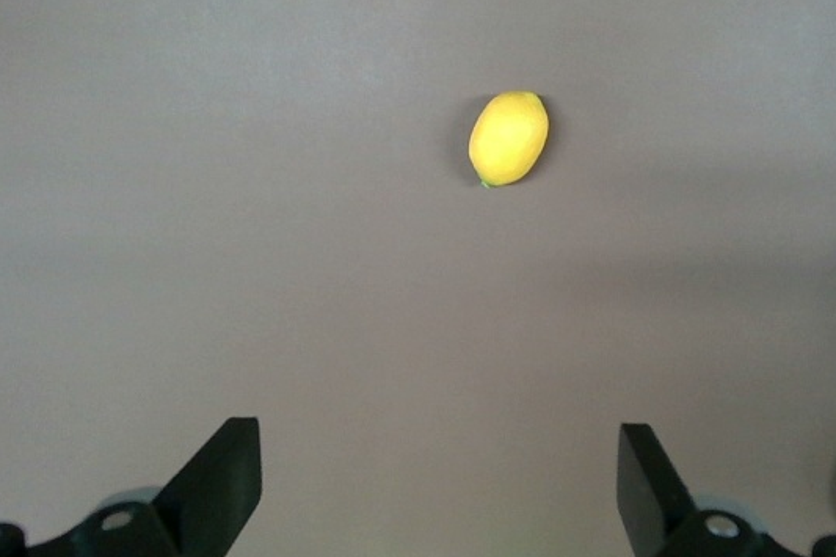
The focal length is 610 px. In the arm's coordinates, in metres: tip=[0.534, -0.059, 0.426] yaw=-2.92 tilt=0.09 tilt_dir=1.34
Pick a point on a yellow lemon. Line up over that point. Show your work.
Yellow lemon: pixel (508, 137)
Going straight down, the gripper lands at: (486, 211)
Gap right in the image ≈ 0.022 m
Gap up in the image ≈ 0.072 m
Image right, in the arm's axes = (cos(yaw), sin(yaw)) = (cos(-2.92), sin(-2.92)) = (-0.976, -0.220)
Image up, in the arm's axes = (-sin(yaw), cos(yaw)) = (0.220, -0.976)
Move = gap right × image right + gap up × image up = 0.022 × (-0.976, -0.220) + 0.072 × (0.220, -0.976) = (-0.006, -0.075) m
New position = tip + move = (0.534, -0.059) + (-0.006, -0.075) = (0.528, -0.134) m
Length of the move = √((-0.006)² + (-0.075)²) = 0.075 m
Lined up before the move (within 0.02 m)? 0.075 ≥ 0.02, so no
